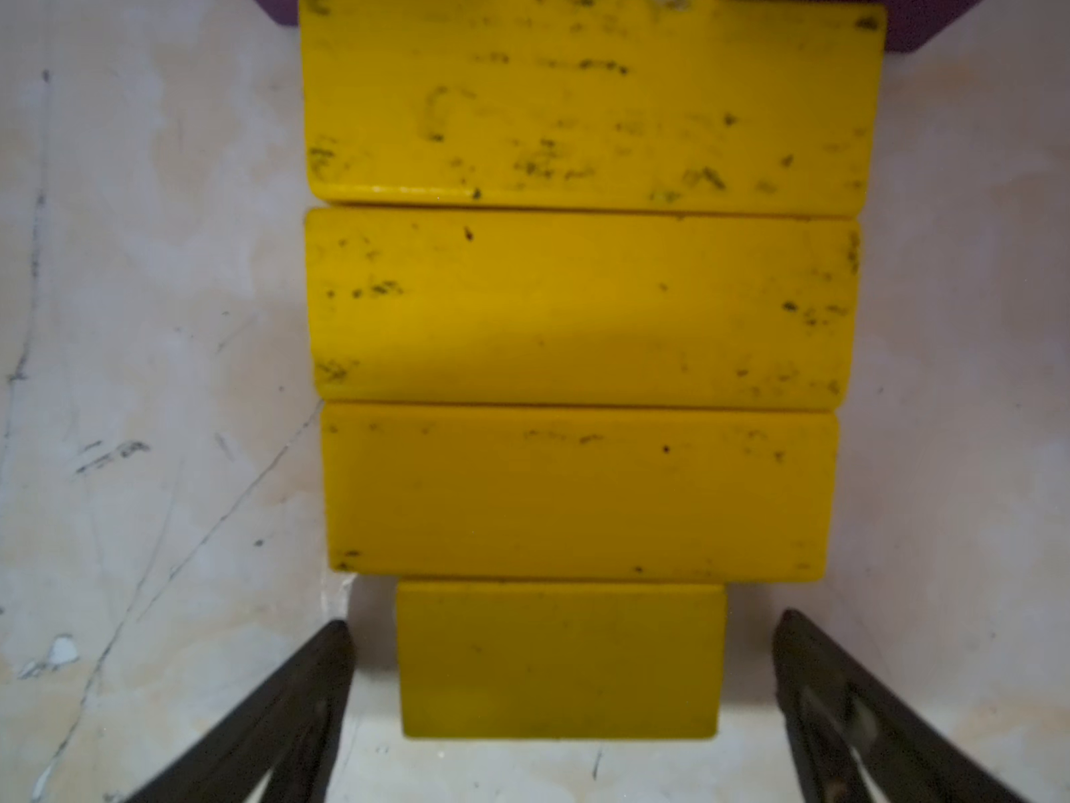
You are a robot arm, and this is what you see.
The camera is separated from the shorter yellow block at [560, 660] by 3 inches.
